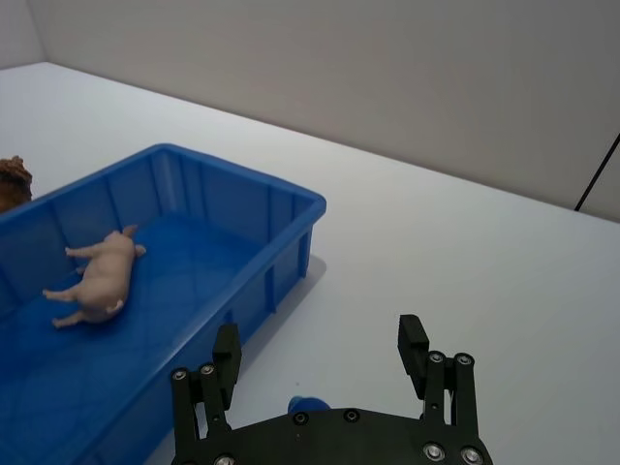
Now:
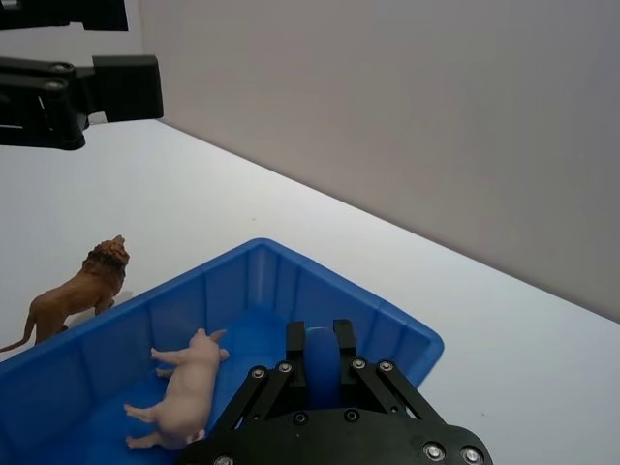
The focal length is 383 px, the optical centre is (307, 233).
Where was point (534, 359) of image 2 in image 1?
[424, 223]
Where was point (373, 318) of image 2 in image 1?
[268, 193]
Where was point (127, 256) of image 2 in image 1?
[29, 174]
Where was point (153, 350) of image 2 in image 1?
[67, 248]
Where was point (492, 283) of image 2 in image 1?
[393, 171]
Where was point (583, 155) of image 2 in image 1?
[453, 38]
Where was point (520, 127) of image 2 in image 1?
[399, 18]
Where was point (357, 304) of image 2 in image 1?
[253, 185]
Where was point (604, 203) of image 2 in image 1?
[474, 82]
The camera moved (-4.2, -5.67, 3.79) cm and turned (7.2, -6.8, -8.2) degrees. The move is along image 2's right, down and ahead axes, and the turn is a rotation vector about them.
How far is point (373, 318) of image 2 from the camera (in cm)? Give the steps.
Same point in image 1: (268, 193)
Lens distortion: small
Without the rotation = (268, 193) rotated by (-7.2, 6.8, 8.2) degrees = (316, 239)
Shift in y = 239 - 318 = -79 px
Pixels from centre = 239 - 233 = 6 px
Depth = (focal length * move down - pixels from centre * move ahead) / shift = (383 * (-5.67) - 6 * 3.79) / (-79) = (-2171.61 - 22.74) / (-79) = -2194.35 / (-79) = 27.8 cm
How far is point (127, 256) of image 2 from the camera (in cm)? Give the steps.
Same point in image 1: (29, 174)
Lens distortion: small
Without the rotation = (29, 174) rotated by (-7.2, 6.8, 8.2) degrees = (104, 192)
Shift in y = 192 - 256 = -64 px
Pixels from centre = 192 - 233 = -41 px
Depth = (focal length * move down - pixels from centre * move ahead) / shift = (383 * (-5.67) - (-41) * 3.79) / (-64) = (-2171.61 - (-155.39)) / (-64) = -2016.22 / (-64) = 31.5 cm
